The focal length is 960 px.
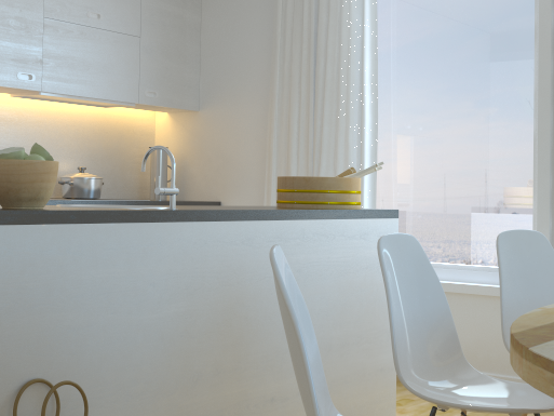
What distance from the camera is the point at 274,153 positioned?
5.94 metres

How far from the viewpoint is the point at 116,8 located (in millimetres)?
5675

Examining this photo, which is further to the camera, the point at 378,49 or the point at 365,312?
the point at 378,49

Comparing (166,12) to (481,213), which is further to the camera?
(166,12)

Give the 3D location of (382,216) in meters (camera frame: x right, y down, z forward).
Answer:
(0.46, 0.04, 4.28)

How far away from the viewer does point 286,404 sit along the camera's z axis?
3.67 m

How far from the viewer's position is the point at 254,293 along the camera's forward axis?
11.4 feet

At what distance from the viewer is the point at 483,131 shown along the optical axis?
5362 millimetres

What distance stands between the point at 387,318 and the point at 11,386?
84.4 inches

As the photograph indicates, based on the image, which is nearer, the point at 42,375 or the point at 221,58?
the point at 42,375

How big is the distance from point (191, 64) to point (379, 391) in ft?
9.33

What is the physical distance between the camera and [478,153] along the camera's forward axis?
5.37 m

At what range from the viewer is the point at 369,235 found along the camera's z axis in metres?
4.18

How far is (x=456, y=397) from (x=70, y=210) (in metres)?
1.21

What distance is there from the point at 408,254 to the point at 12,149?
122 centimetres

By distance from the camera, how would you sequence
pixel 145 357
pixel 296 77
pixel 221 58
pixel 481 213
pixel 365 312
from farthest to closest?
pixel 221 58 > pixel 296 77 > pixel 481 213 > pixel 365 312 > pixel 145 357

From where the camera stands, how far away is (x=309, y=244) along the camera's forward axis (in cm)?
378

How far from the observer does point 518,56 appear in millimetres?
5245

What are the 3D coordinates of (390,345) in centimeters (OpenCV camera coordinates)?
(50, 61, 436)

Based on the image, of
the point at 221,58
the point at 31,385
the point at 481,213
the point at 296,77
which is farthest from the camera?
the point at 221,58

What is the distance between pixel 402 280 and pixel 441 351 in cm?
26

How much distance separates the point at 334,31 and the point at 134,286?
313 cm

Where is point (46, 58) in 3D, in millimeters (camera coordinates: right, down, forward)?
(-1284, -832, 5226)
